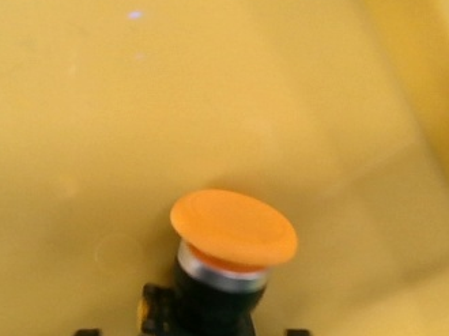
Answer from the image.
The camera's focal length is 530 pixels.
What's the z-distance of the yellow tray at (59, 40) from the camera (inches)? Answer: 6.1 inches
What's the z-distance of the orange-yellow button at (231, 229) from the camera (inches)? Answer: 5.9 inches
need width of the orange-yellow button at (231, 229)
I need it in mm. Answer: 37 millimeters
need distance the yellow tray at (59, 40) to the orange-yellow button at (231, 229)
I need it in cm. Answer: 7.5 centimeters
